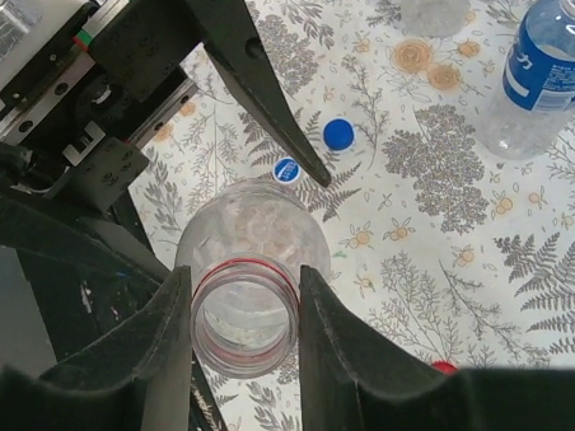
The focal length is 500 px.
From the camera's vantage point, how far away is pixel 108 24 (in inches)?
7.04

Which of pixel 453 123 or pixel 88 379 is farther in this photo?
pixel 453 123

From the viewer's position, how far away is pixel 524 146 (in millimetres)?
449

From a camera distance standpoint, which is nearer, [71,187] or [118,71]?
[118,71]

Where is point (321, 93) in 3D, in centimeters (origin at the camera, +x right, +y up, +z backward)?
(3.5, 13.0, -53.3)

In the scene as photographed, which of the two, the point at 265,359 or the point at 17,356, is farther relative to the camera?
the point at 17,356

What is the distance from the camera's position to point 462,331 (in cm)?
44.6

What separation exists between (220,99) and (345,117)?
141mm

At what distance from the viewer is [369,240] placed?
1.583 ft

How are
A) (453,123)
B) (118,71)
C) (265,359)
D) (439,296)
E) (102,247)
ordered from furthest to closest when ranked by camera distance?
(453,123) → (439,296) → (102,247) → (118,71) → (265,359)

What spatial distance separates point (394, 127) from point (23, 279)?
438mm

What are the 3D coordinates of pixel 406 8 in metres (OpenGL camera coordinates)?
(0.116, 0.204, -0.496)

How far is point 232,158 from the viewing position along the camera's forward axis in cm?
53.4

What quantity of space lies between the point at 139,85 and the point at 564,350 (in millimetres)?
401

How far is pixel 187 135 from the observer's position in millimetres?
551

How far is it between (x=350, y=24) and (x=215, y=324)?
1.587 ft

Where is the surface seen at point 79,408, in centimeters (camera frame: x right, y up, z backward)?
(-1.9, -1.7, -4.3)

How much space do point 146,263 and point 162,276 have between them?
1.0 cm

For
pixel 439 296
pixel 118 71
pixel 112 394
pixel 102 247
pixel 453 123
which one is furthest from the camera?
pixel 453 123

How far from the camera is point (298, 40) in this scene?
1.824 feet

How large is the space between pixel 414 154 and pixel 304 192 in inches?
4.44

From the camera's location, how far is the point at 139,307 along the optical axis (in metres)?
0.516

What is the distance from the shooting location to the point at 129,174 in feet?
0.852
